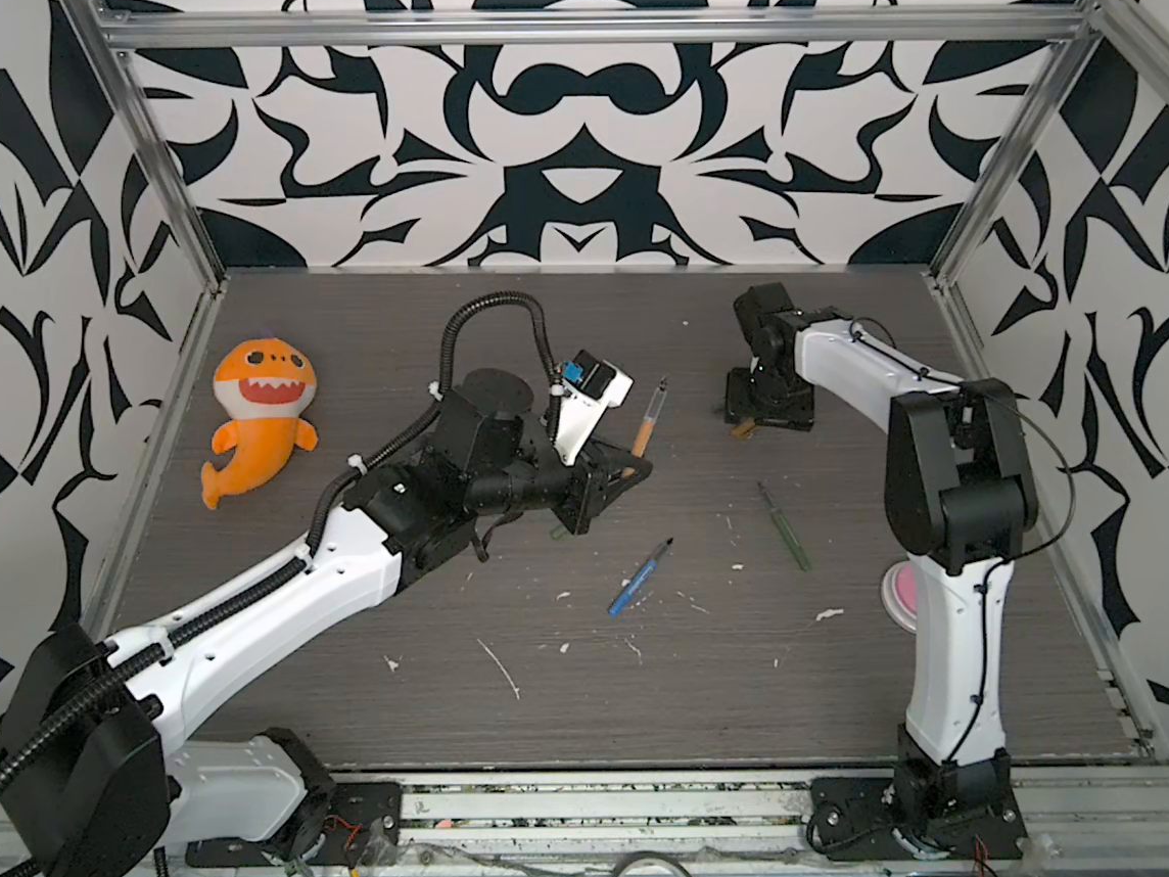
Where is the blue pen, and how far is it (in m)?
(640, 578), 0.912 m
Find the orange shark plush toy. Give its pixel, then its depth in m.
(265, 386), 0.988 m
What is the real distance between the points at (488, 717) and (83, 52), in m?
0.934
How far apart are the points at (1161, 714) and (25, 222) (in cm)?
136.2
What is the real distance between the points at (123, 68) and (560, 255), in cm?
66.2
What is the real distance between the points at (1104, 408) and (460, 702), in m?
0.834
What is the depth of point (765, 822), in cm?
76.3
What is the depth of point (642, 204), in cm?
119.6
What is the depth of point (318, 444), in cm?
103.3
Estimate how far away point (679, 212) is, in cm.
122.3
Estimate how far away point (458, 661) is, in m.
0.857
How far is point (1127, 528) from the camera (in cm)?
90.9
